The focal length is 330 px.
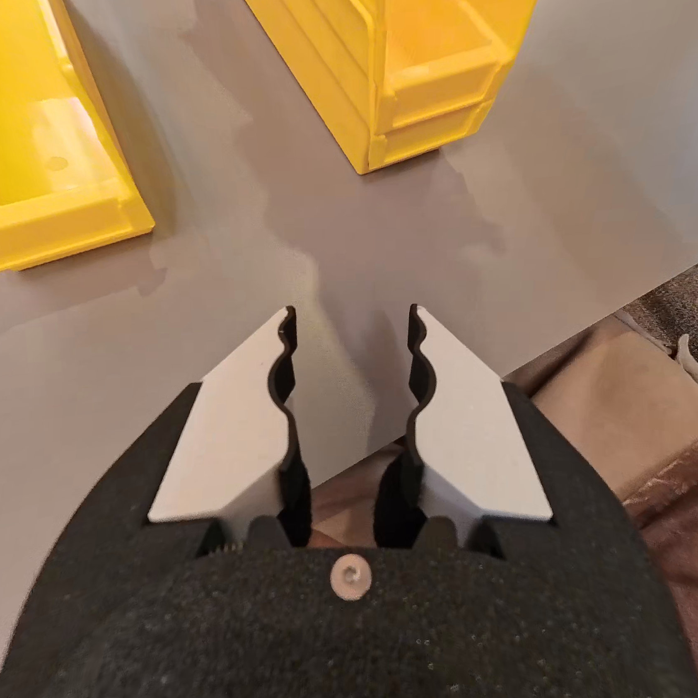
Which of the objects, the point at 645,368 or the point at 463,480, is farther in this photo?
the point at 645,368

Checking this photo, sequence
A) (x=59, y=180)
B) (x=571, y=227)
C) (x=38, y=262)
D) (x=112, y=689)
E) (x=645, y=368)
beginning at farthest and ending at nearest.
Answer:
(x=645, y=368)
(x=571, y=227)
(x=59, y=180)
(x=38, y=262)
(x=112, y=689)

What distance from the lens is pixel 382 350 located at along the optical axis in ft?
0.710

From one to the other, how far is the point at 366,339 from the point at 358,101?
0.145 meters

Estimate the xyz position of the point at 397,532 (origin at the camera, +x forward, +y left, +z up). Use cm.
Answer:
(18.9, -2.8, -10.3)

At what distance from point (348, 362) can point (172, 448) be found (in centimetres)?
14.2

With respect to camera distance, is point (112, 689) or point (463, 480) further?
point (463, 480)

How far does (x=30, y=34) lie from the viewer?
0.260 meters

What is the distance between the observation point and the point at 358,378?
0.687 feet

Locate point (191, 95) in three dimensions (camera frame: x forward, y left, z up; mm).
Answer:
(261, 122, 198)

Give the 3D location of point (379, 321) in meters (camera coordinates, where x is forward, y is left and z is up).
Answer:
(0.222, -0.021, 0.019)

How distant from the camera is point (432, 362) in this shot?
10.0 cm

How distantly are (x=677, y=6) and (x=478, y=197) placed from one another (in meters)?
0.416

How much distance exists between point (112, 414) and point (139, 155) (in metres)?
0.182

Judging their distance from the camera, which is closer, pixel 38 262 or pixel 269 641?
pixel 269 641

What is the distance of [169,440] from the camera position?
0.077m

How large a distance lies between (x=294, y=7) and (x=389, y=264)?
17.6cm

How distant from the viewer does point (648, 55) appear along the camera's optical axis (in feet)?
1.125

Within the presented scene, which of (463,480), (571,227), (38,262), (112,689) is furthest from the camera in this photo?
(571,227)

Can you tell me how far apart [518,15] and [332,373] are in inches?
9.20

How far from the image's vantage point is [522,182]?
0.272 m

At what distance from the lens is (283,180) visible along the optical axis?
0.247 metres

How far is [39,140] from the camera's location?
23.3 cm
